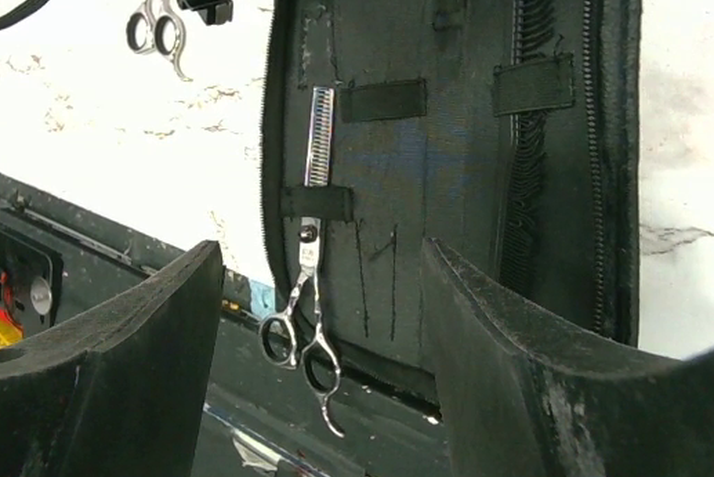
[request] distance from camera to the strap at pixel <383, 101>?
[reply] 24.5 cm
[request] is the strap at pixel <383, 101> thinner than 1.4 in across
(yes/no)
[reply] yes
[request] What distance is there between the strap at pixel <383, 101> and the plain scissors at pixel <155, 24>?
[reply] 17.4 cm
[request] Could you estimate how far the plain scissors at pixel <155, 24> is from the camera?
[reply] 33.7 cm
